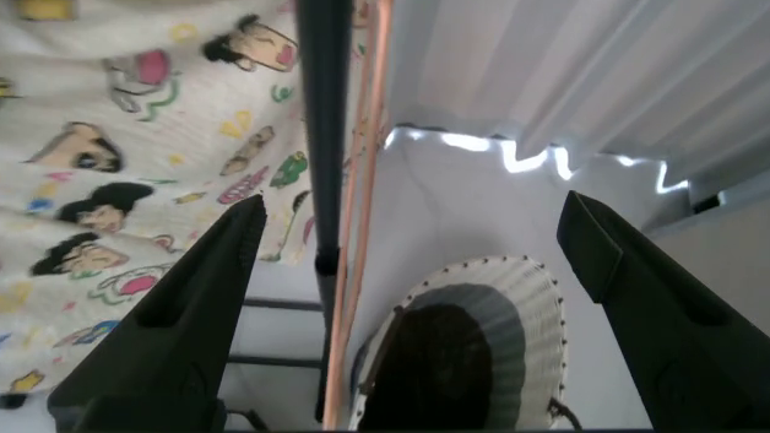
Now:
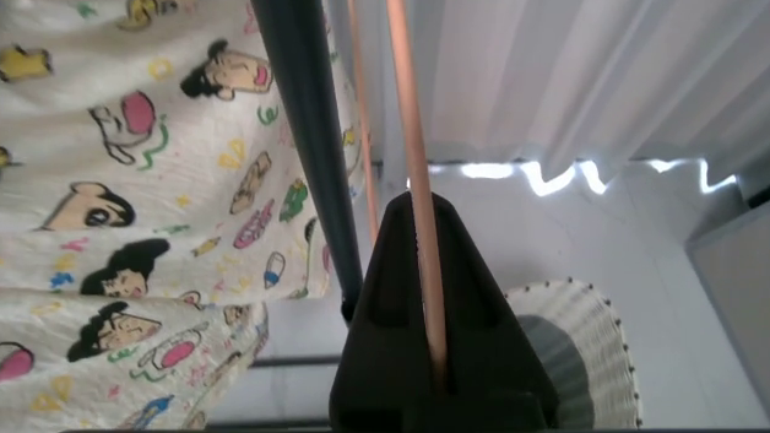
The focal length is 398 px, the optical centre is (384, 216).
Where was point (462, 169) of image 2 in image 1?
[442, 137]
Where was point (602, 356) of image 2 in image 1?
[541, 328]
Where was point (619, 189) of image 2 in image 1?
[584, 178]
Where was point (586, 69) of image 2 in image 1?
[576, 58]
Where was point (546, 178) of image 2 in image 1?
[519, 157]
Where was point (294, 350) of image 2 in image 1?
[255, 290]
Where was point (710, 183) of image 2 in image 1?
[665, 184]
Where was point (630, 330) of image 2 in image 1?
[569, 309]
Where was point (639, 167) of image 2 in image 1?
[606, 160]
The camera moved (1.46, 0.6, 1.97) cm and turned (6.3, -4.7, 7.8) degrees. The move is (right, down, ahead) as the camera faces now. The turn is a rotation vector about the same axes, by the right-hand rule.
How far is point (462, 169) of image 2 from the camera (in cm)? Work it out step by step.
Match in image 1: (442, 137)
Lens distortion: small
Without the rotation = (442, 137) rotated by (-6.3, 4.7, -7.8) degrees = (466, 171)
Shift in x = 466 - 462 = 4 px, too small to triangulate
Depth ~ 129.4 cm
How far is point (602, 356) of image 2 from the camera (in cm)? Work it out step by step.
Match in image 1: (541, 328)
Lens distortion: small
Without the rotation = (541, 328) rotated by (-6.3, 4.7, -7.8) degrees = (605, 356)
Shift in x = 605 - 602 = 3 px, too small to triangulate
Depth ~ 68.6 cm
